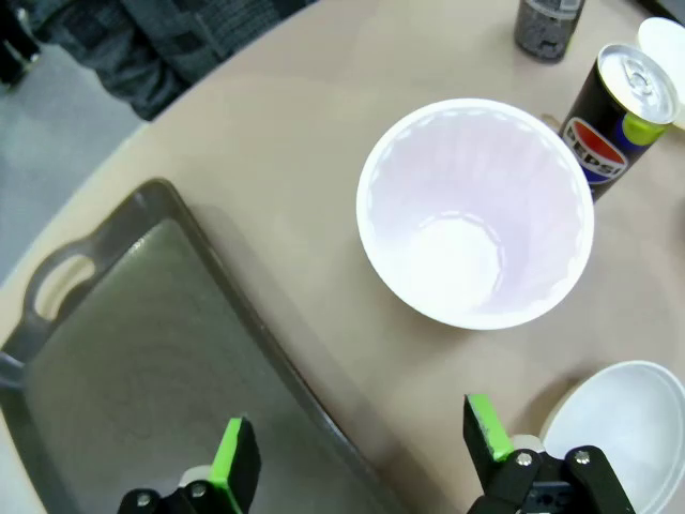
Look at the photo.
Q1. Which is at less depth: the surface at x=526, y=168 or the surface at x=291, y=202? Format: JSON
A1. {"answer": "surface at x=526, y=168"}

Q2. Between the surface at x=588, y=165 and the surface at x=334, y=165, how much farther out is the latter? Answer in millimetres. Format: JSON
A2. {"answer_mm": 69}

Q3. Is the surface at x=404, y=101 in excess of 520 mm from the lens? Format: JSON
A3. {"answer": false}

Q4. Is distance camera to the surface at x=431, y=196 smaller than 110 mm? Format: JSON
A4. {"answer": false}

Q5. I'd like the distance from the camera to the surface at x=424, y=246. Answer in millimetres. Format: JSON
A5. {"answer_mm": 236}

Q6. Length of the straight line joining the surface at x=334, y=165 and the surface at x=526, y=168? Answer in millimetres. Format: JSON
A6. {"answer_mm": 126}

